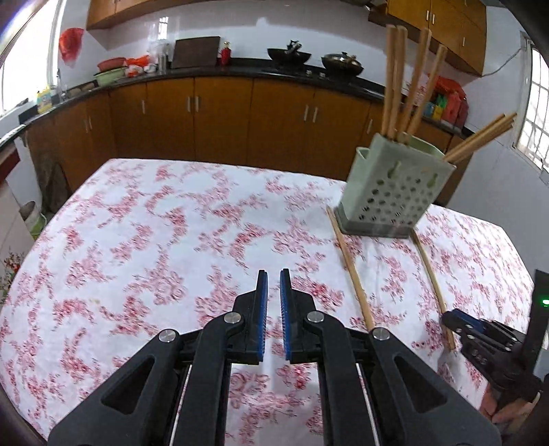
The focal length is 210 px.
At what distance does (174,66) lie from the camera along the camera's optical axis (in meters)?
1.316

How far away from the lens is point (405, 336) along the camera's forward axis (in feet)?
0.569

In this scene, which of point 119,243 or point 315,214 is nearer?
point 119,243

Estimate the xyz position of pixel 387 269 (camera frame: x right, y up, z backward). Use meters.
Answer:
(0.147, -0.061, -0.243)

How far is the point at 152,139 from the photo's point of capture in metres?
1.324

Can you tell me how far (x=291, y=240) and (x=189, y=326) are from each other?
155mm

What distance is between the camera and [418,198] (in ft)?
0.782

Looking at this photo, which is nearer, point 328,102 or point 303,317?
point 303,317

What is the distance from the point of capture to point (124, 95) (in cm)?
104.5

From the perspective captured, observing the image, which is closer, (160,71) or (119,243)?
(119,243)

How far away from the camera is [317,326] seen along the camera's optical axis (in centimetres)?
6.8

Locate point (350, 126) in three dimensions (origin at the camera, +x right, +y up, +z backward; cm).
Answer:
(51.1, 64.2, -124.5)

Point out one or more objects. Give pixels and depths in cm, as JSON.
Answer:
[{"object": "green perforated utensil holder", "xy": [394, 195], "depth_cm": 23.7}]

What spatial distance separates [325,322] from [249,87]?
1.361m

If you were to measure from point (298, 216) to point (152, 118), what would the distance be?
148.5 cm

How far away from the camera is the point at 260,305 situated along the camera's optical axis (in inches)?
3.34

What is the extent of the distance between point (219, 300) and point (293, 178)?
246mm

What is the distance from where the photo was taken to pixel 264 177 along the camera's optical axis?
13.84 inches
